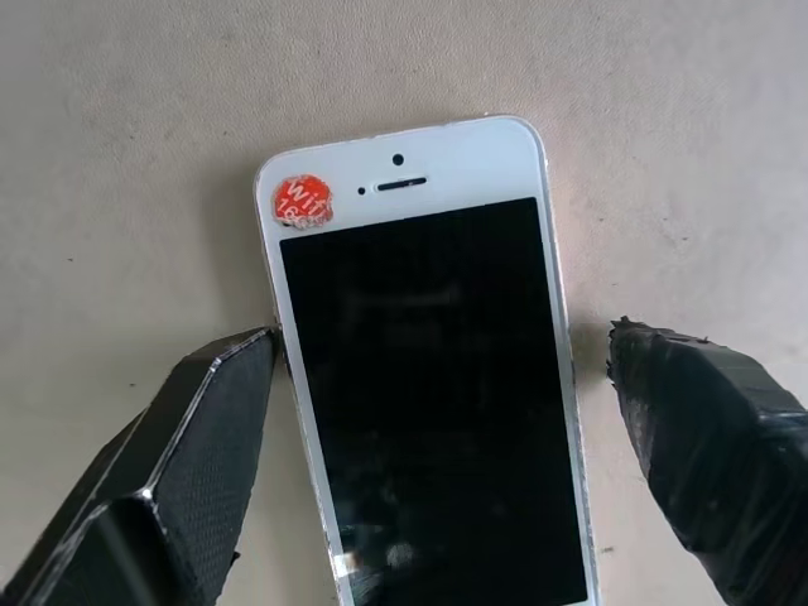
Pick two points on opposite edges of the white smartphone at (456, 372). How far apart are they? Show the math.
Physical span ≈ 5.6 cm
Opposite edges: (296, 395), (571, 357)
Apparent span = √((571 - 296)² + (395 - 357)²) = 278 px
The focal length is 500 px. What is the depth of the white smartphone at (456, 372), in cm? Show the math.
Distance = focal length · physical span / apparent span = 500 · 5.6 / 278 = 10.1 cm
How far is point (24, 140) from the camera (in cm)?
9.8
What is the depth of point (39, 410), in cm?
10.6
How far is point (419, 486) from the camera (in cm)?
9.5
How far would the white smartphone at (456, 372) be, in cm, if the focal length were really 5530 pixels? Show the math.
Distance = focal length · physical span / apparent span = 5530 · 5.6 / 278 = 111.4 cm
